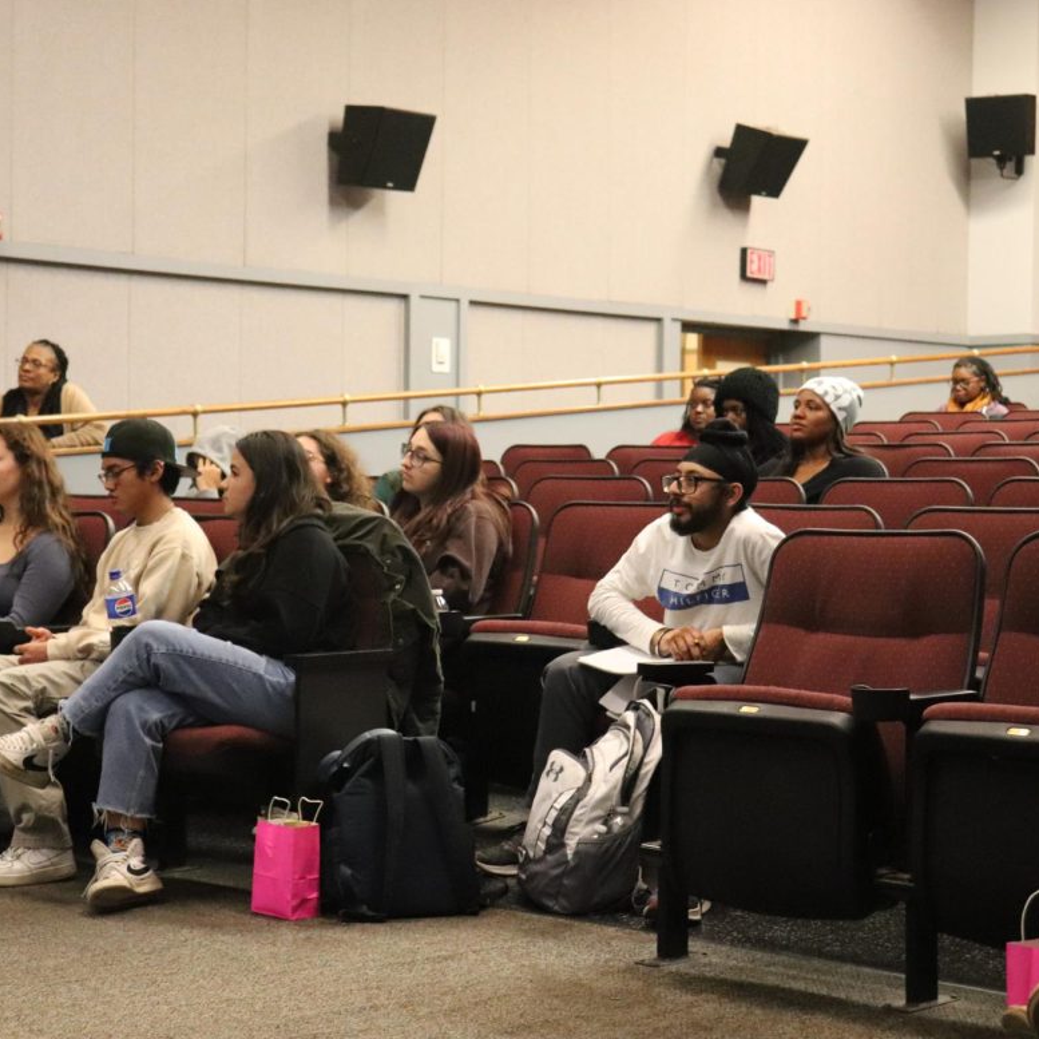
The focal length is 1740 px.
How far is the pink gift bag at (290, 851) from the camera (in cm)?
350.8
